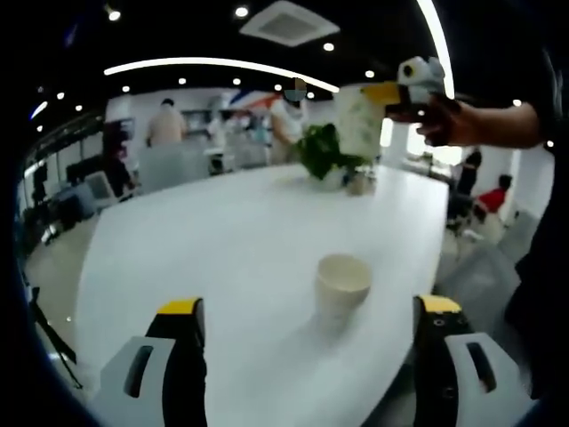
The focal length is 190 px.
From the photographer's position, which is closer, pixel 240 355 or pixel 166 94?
pixel 240 355

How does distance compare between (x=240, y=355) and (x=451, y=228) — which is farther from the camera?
(x=451, y=228)

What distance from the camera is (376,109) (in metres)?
0.185

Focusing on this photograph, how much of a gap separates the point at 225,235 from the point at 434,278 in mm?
547

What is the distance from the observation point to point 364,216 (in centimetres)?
64.6

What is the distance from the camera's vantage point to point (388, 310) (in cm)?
28.5

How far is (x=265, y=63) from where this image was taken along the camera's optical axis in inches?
133.13

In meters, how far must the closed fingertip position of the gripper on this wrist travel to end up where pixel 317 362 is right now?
0.166

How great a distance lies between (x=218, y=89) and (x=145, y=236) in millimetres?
5450

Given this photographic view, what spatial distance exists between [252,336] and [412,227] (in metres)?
0.600

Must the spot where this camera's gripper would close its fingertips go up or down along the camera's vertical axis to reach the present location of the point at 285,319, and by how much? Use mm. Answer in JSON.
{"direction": "down", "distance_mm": 109}

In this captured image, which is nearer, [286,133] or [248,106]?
[286,133]

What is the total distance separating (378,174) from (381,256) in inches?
45.00

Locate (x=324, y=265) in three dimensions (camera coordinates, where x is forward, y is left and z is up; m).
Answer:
(0.234, -0.025, -0.059)

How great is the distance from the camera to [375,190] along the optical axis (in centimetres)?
91.0

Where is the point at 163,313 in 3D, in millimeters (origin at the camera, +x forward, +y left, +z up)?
(77, 82, -55)

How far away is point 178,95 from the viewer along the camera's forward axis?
129.80 inches

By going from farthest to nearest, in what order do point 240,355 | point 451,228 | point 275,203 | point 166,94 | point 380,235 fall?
1. point 166,94
2. point 451,228
3. point 275,203
4. point 380,235
5. point 240,355

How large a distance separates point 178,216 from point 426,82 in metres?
0.765

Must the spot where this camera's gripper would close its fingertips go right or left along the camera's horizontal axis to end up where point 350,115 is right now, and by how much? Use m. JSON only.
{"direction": "right", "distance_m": 0.058}

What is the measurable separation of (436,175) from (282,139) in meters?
2.548

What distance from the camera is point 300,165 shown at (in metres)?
1.529

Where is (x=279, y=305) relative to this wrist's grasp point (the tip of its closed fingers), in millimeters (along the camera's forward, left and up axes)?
(171, 39, -96)

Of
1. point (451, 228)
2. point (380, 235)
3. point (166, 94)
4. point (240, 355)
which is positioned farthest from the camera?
point (166, 94)

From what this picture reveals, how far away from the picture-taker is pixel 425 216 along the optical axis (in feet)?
2.259

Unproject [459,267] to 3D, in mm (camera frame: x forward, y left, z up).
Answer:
(292, -328, -102)

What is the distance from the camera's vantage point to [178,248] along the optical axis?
0.405 metres
